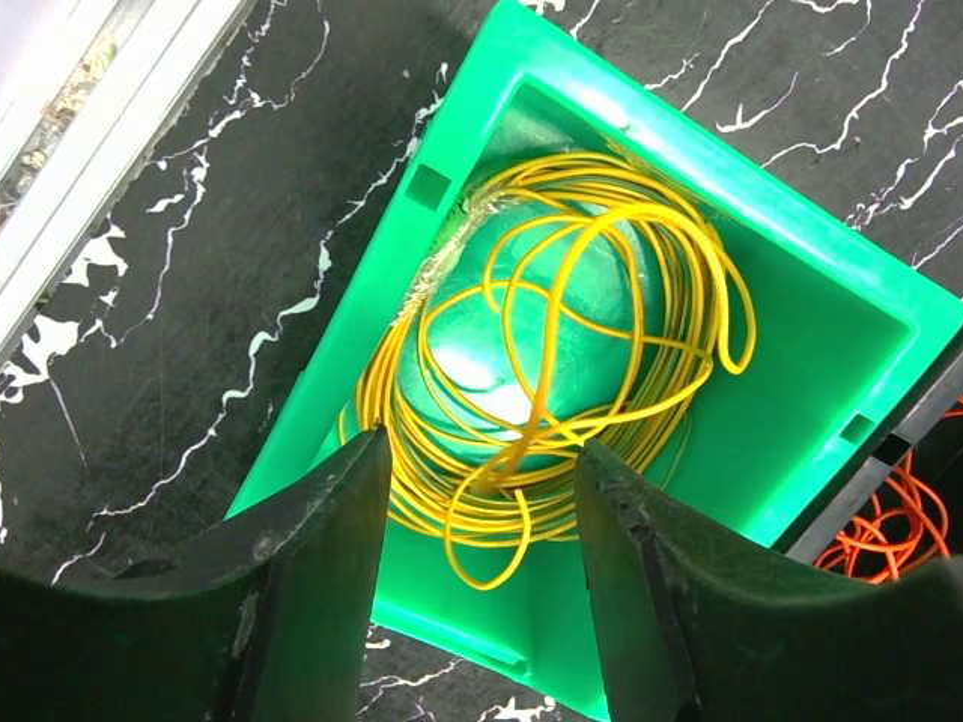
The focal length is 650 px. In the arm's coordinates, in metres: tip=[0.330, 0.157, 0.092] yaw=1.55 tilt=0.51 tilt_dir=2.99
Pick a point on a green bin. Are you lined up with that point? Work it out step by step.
Green bin: pixel (859, 322)
Where the gripper would land: (465, 344)
Gap right in the picture ~ 0.093 m
Gap up in the picture ~ 0.024 m
Picture right, in the arm's axes = (cos(yaw), sin(yaw)) = (cos(1.55), sin(1.55)) = (0.021, 1.000)
Picture up, in the arm's axes = (-sin(yaw), cos(yaw)) = (-1.000, 0.021)
Move = gap right * picture right + gap up * picture up = 0.093 * (0.021, 1.000) + 0.024 * (-1.000, 0.021) = (-0.022, 0.094) m
New position = tip + move = (0.330, 0.157) + (-0.022, 0.094) = (0.308, 0.251) m
Distance to move = sqrt((-0.022)**2 + 0.094**2) = 0.097 m
Lined up (within 0.02 m)? 0.097 >= 0.02, so no
